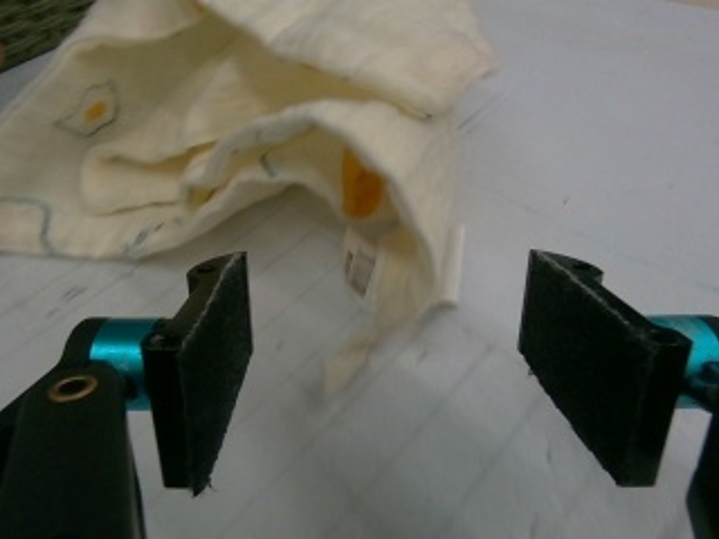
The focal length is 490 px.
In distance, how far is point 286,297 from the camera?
16.7 centimetres

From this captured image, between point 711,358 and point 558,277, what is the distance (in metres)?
0.025

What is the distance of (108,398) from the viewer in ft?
0.203

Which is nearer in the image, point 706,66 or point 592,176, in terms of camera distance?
point 592,176

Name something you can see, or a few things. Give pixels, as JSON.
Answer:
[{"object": "cloth", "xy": [232, 102]}]

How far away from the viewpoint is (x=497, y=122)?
0.223 m

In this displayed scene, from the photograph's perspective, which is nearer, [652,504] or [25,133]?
[652,504]

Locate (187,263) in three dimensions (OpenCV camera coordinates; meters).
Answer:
(-0.064, -0.002, 0.179)

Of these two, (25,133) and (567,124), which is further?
(567,124)

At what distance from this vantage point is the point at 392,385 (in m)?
0.143

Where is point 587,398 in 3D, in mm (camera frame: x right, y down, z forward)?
(37, 21, 80)

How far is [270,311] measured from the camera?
0.164 metres

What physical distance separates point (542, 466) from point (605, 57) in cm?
21.8

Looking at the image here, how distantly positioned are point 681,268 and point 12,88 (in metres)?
0.353

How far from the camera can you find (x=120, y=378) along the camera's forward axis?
0.220 feet

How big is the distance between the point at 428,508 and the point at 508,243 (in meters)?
0.095

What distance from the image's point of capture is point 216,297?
86 millimetres

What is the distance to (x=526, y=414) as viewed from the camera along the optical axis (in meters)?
0.136
